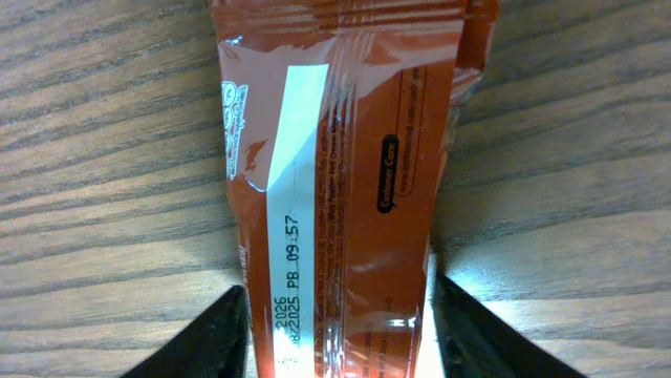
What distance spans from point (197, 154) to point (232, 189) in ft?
0.076

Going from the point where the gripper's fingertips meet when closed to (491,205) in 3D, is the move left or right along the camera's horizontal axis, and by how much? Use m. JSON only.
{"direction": "right", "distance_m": 0.040}

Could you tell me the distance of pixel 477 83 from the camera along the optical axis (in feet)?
0.241

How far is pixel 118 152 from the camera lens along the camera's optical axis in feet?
0.290

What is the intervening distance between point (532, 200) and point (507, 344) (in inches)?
1.50

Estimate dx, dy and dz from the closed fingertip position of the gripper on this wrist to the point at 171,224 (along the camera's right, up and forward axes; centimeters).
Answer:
(-4.5, 2.5, 0.1)

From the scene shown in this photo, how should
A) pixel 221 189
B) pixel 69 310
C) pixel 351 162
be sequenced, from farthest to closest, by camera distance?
1. pixel 69 310
2. pixel 221 189
3. pixel 351 162

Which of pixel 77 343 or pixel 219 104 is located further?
pixel 77 343

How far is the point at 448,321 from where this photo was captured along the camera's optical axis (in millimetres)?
75

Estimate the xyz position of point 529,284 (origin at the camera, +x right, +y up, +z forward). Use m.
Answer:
(0.054, -0.026, 0.092)

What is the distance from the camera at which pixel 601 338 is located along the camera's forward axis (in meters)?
0.097

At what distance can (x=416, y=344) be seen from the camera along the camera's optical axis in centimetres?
8.0

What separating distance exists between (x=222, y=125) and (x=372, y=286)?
2.04 inches

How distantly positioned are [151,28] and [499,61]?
7.7 cm

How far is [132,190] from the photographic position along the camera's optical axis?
93 millimetres

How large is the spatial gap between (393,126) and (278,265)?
0.124 ft

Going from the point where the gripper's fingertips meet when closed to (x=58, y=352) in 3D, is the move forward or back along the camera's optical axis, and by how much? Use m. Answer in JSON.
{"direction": "forward", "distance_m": 0.026}

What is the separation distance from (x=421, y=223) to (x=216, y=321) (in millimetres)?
49

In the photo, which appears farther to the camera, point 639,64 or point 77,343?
point 77,343

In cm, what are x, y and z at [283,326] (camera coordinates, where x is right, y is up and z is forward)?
(-1.1, -3.2, 7.9)

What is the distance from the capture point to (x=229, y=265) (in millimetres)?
99

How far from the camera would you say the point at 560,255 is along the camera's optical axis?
0.290ft

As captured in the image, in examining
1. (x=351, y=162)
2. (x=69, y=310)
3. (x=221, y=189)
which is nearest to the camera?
(x=351, y=162)

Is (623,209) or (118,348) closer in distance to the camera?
(623,209)

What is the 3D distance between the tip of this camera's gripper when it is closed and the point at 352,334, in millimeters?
17

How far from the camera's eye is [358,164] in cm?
6.5

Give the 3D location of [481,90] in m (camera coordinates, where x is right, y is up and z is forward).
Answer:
(0.033, 0.021, 0.075)
